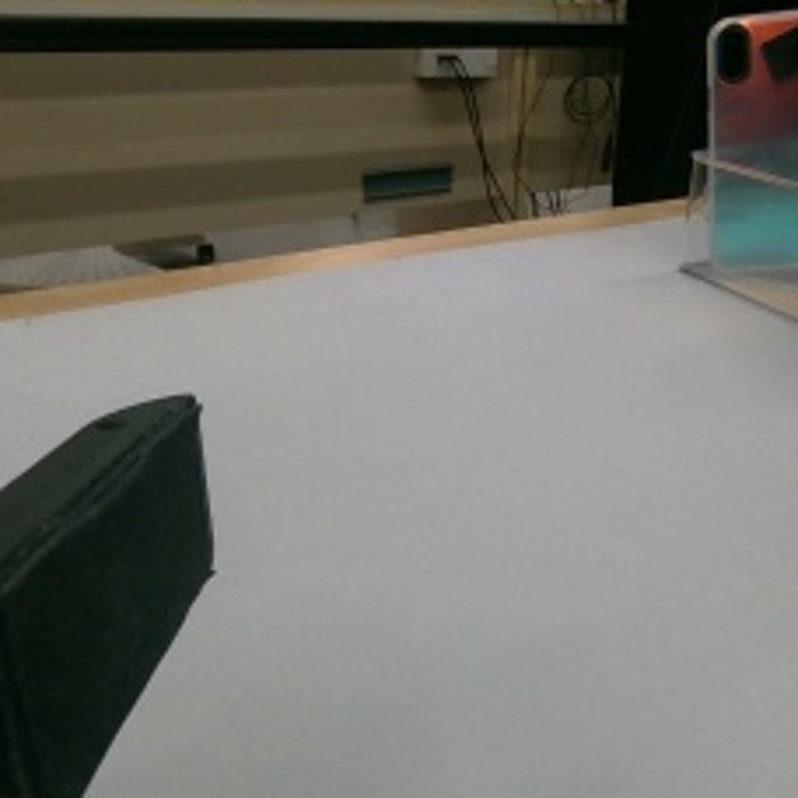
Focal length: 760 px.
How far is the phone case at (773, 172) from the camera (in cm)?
41.8
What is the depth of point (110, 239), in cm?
135.1
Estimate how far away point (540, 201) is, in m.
1.740
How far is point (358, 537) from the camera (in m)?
0.246
